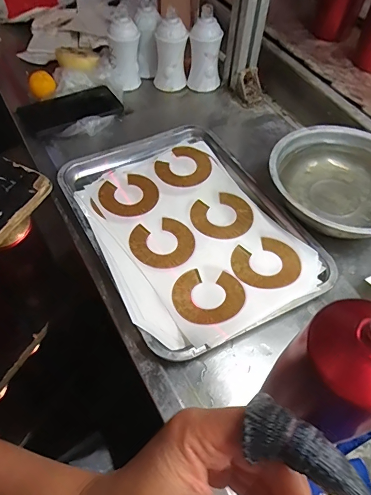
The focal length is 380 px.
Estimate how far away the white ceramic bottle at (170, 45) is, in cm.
65.5
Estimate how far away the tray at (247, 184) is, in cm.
50.1
